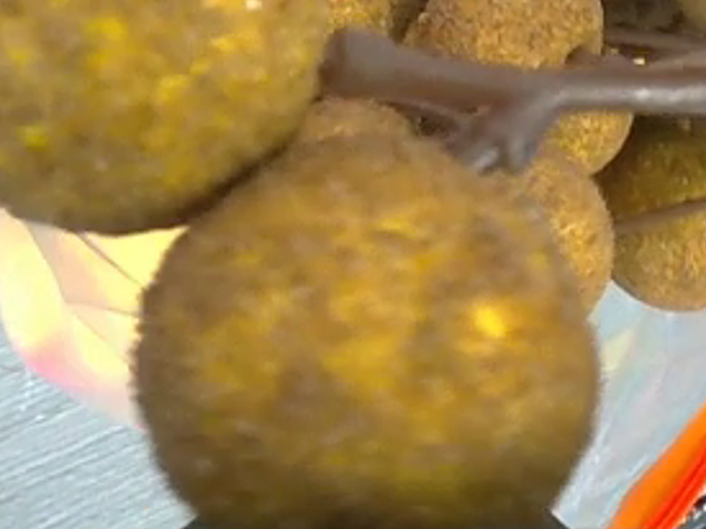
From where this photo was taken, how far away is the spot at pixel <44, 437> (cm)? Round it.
37 centimetres
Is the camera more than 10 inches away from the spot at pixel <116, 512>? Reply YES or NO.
YES
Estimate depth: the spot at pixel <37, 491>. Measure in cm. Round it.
37 centimetres
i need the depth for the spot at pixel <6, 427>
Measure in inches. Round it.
14 inches
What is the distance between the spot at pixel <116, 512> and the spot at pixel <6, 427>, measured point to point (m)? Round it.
0.05 metres
